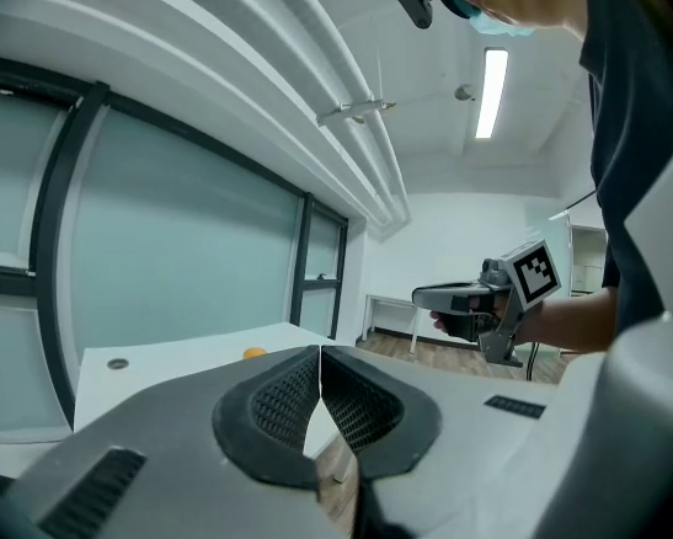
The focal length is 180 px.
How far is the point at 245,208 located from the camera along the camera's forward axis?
1.209 m

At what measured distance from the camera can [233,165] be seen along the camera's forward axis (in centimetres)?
105.2

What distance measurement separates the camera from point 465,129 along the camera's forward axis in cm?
219.6

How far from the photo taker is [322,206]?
2008 mm

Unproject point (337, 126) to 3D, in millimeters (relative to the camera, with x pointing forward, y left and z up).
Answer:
(1022, -24, 945)

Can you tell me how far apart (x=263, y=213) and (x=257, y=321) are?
90.3cm

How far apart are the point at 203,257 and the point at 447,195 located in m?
3.615

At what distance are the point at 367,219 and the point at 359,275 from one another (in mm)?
770

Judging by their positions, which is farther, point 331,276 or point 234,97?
point 331,276

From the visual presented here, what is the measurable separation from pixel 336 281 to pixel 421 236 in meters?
1.776

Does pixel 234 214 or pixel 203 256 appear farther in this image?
pixel 234 214

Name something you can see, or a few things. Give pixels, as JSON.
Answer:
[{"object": "food", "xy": [252, 351]}]

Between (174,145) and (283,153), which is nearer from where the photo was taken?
(174,145)

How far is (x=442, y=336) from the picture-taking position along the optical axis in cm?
290.0

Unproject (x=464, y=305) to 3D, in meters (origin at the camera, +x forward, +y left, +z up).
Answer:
(0.203, -0.155, -0.046)

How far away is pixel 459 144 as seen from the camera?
2.420 m

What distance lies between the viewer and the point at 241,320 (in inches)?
51.24

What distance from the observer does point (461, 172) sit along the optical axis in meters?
2.766
